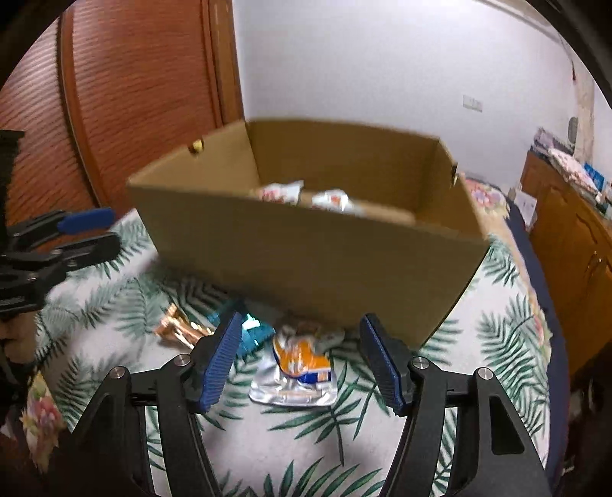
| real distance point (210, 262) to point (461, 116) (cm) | 195.8 |
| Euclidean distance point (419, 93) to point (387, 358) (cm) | 190.8 |
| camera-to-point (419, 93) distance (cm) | 128.1 |
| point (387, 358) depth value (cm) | 8.0 |
